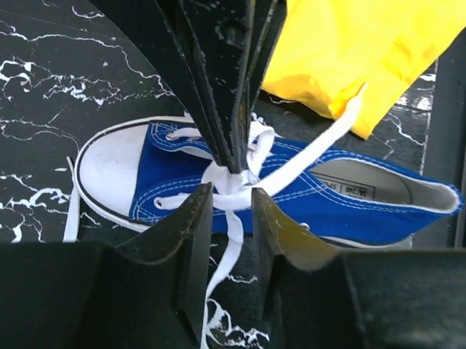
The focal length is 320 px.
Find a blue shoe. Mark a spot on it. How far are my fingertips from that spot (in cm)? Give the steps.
Where the fingertips would meet: pixel (233, 195), depth ≈ 14.9 cm
Blue shoe: pixel (139, 167), depth ≈ 22.5 cm
Ahead = object depth − fingertip depth = 22.5 − 14.9 = 7.6 cm
Right of the fingertips ≈ -6.6 cm
Down from the fingertips ≈ -1.0 cm
Distance = √(ahead² + right² + down²) = √(7.6² + (-6.6)² + (-1.0)²) = 10.1 cm
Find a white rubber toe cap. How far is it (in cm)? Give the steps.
Position in the image: (108, 167)
Edges: (101, 205), (115, 130)
Size in pixels = √((115 − 101)² + (205 − 130)²) = 76 px
True size ≈ 5.5 cm
Distance = focal length × true size ÷ size in pixels = 320 × 5.5 ÷ 76 = 23.2 cm
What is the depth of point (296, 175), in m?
0.181
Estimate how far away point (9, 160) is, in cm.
27.7
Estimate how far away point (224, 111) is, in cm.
11.8
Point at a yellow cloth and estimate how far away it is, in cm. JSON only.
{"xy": [375, 15], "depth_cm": 25.1}
